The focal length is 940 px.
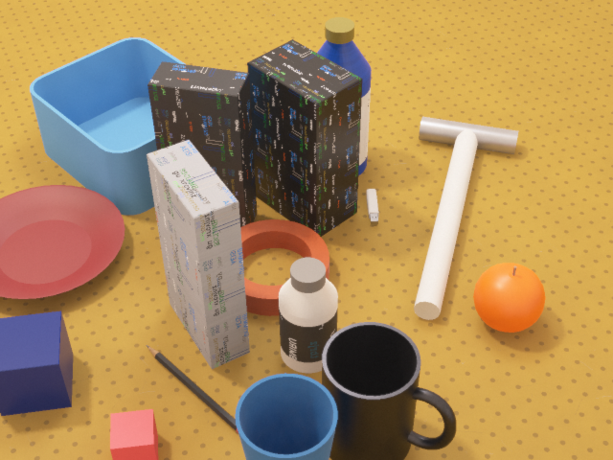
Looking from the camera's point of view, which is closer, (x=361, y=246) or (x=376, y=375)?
(x=376, y=375)

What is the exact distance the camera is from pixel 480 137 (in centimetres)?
107.0

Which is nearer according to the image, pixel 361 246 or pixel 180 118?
pixel 180 118

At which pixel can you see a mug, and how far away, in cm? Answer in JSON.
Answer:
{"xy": [378, 373], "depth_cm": 79.9}

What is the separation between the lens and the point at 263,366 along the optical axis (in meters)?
0.858

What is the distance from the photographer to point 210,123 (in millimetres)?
887

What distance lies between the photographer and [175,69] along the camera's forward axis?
0.890 m

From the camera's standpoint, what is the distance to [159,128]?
90.7 centimetres

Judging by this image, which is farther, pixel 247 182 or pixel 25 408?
pixel 247 182

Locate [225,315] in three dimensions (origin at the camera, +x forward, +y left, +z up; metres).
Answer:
(0.819, 0.070, -0.074)

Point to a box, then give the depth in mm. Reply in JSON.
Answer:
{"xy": [306, 135], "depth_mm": 899}

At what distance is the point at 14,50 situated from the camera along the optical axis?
1247 millimetres

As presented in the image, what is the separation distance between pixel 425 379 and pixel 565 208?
286 millimetres

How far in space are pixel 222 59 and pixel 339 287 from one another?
0.430 m

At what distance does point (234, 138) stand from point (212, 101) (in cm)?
4.4

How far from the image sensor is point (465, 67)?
3.973 feet

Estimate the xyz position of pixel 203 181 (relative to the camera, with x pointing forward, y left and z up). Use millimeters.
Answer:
(760, 83, 39)

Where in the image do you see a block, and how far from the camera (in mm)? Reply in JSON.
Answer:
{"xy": [34, 363], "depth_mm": 786}

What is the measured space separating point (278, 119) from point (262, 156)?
6.7 cm

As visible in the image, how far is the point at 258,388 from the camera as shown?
71.5cm
